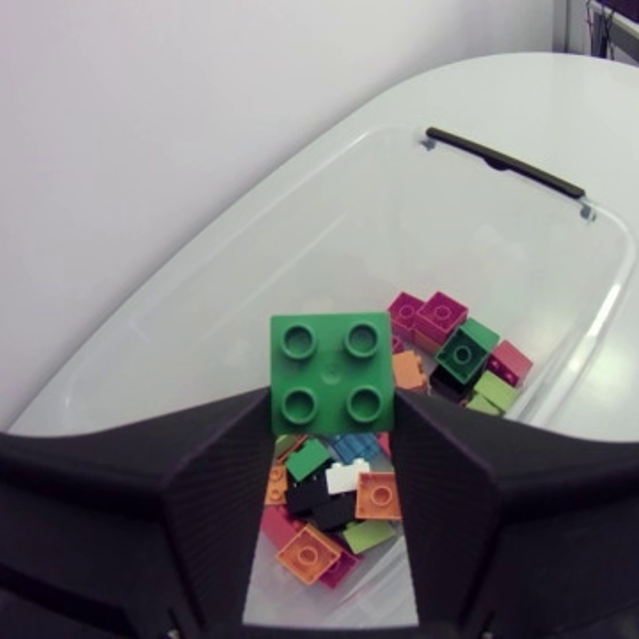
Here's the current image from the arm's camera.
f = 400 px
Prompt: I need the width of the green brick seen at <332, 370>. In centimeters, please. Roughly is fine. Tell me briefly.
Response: Looks like 3cm.

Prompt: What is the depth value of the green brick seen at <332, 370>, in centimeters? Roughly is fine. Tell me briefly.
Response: Roughly 10cm from the viewpoint.

